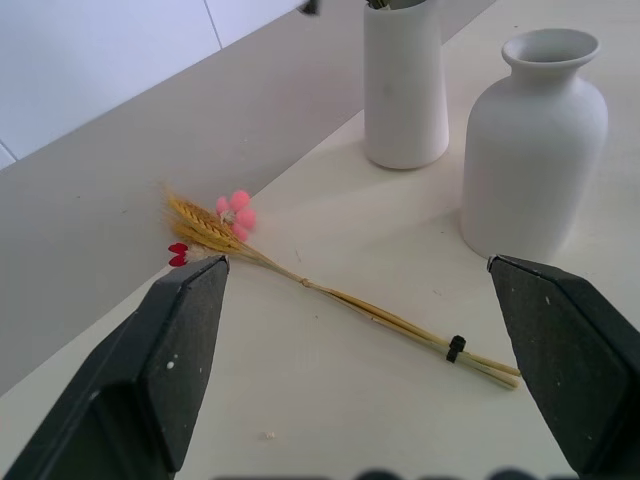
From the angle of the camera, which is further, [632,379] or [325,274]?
[325,274]

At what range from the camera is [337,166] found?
41.1 centimetres

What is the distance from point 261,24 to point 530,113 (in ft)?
2.37

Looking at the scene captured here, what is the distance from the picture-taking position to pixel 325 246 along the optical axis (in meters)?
0.33

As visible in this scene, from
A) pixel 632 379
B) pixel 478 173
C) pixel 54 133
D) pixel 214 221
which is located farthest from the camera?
pixel 54 133

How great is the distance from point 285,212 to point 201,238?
0.268 feet

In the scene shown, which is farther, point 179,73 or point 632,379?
point 179,73

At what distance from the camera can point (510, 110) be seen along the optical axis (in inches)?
8.61

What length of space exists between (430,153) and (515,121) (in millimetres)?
149

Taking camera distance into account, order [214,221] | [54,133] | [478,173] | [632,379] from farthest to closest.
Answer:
[54,133], [214,221], [478,173], [632,379]

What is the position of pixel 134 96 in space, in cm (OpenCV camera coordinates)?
(-32.4, -25.5, 68.3)

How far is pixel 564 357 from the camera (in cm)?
7.2

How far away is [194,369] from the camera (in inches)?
2.98

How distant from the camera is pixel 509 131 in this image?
22.1cm

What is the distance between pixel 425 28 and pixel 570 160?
0.495 ft

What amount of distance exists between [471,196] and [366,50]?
6.06 inches

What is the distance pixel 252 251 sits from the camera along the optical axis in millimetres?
332

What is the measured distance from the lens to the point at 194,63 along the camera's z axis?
72.3 cm

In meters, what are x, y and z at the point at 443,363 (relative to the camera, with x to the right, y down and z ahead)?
(0.076, 0.076, 0.241)

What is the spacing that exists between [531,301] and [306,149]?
38.6 centimetres

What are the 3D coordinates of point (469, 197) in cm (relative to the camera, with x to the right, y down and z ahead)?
(10.4, -3.0, 27.2)

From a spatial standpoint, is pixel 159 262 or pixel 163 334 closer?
pixel 163 334

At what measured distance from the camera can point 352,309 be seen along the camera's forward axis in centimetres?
28.2
